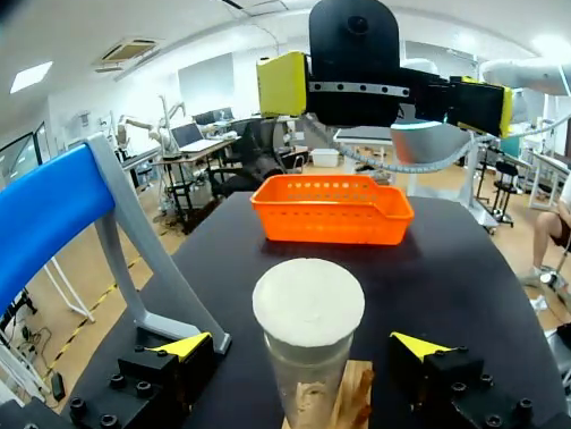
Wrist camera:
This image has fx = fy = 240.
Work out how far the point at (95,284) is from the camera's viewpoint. ~162.6 centimetres
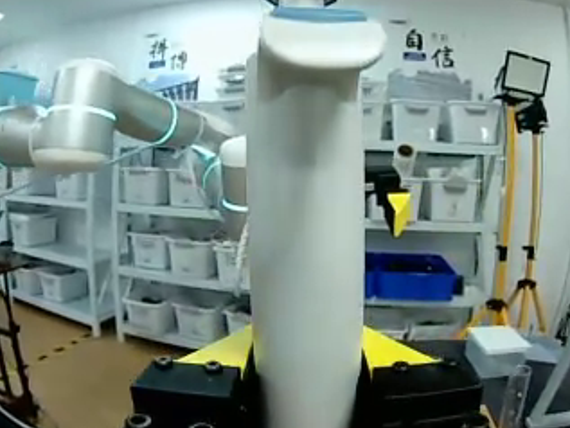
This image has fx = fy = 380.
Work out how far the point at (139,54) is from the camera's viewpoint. ~284.0 centimetres
